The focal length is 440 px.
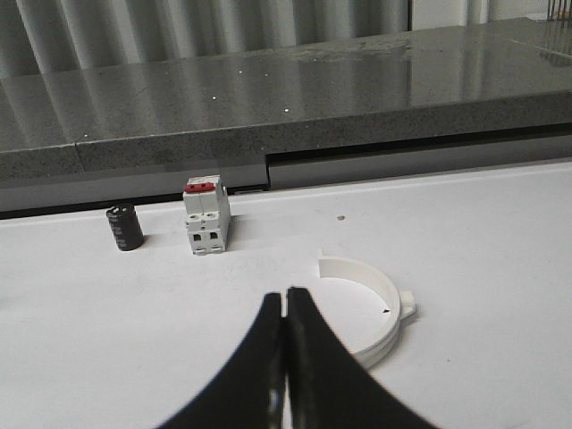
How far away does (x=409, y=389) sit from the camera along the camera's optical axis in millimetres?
301

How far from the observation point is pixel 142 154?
55.0cm

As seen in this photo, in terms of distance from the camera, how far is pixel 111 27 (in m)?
1.083

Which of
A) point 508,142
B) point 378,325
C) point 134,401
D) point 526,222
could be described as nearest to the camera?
point 134,401

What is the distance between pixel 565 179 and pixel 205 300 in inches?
17.61

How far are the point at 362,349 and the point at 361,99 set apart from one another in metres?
0.377

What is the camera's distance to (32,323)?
405 mm

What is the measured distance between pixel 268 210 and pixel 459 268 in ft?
0.763

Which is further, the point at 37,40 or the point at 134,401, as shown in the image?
the point at 37,40

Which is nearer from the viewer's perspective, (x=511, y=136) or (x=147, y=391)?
(x=147, y=391)

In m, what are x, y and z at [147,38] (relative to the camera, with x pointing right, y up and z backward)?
(-0.331, 0.402, -1.078)

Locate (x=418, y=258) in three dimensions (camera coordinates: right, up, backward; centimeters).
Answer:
(13.1, -5.3, -42.8)

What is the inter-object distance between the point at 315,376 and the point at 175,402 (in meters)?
0.275

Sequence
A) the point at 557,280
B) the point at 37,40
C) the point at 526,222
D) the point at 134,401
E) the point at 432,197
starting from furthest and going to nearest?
the point at 37,40
the point at 432,197
the point at 526,222
the point at 557,280
the point at 134,401

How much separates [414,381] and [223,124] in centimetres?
37.3

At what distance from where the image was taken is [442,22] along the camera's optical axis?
3.587 ft

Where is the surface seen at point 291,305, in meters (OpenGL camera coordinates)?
(0.002, -0.024, -0.105)

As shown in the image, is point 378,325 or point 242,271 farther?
point 242,271

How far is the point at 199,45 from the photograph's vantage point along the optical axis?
1084 mm

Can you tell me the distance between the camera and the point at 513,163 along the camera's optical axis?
584 mm

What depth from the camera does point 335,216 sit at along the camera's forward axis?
0.515m

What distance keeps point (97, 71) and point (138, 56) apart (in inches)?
4.27

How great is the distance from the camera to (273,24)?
1.067m
